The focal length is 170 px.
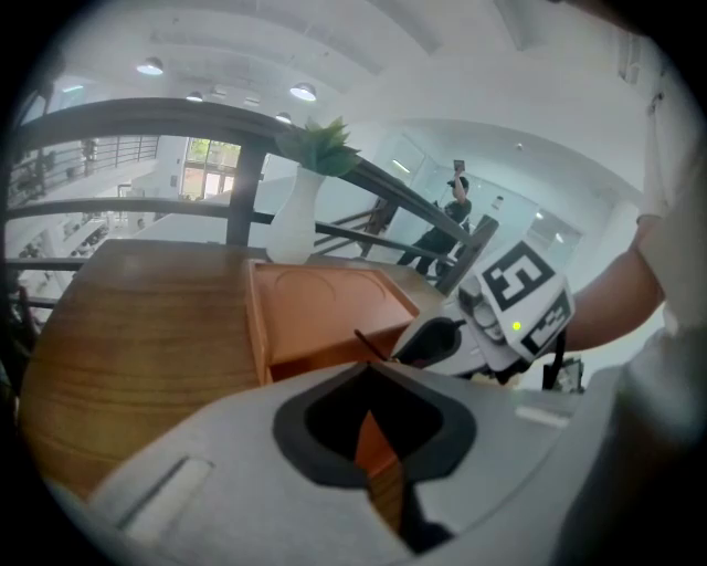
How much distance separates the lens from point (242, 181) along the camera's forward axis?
0.309 metres

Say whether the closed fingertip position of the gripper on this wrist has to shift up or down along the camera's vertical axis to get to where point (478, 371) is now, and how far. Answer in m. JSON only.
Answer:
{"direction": "down", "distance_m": 0.029}

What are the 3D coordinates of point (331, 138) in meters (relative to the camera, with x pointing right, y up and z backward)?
(-0.050, 0.241, -0.230)

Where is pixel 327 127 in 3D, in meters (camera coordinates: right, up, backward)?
(-0.059, 0.266, -0.226)

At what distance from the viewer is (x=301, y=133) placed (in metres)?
0.220

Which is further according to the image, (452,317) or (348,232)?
(348,232)

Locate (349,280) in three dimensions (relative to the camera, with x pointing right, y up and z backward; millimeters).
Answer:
(-21, 2, -290)

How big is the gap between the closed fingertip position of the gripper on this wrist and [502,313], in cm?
10.7

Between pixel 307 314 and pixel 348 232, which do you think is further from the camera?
pixel 348 232

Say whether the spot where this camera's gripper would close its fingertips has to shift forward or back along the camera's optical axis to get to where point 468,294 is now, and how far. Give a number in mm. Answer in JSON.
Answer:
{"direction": "forward", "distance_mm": 34}

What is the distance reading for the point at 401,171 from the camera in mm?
3542

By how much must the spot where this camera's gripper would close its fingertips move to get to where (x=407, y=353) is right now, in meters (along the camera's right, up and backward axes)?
(0.046, -0.033, -0.078)

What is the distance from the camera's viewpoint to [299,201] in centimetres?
28.6

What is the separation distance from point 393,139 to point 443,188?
1.673 meters

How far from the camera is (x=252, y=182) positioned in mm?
323

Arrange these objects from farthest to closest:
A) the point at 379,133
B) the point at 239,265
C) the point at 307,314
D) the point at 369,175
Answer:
1. the point at 379,133
2. the point at 369,175
3. the point at 239,265
4. the point at 307,314

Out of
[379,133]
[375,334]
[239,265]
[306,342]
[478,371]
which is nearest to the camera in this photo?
[478,371]

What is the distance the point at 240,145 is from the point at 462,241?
134.5cm

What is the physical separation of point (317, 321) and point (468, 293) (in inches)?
6.48

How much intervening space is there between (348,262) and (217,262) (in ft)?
1.171

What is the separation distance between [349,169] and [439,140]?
456.9cm

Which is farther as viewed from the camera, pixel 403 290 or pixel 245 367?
pixel 403 290

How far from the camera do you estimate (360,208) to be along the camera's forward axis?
2.367 m

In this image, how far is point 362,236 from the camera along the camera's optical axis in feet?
2.068

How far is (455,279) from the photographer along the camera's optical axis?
1535 millimetres

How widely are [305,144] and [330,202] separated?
6.573 ft

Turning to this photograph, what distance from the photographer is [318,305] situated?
210mm
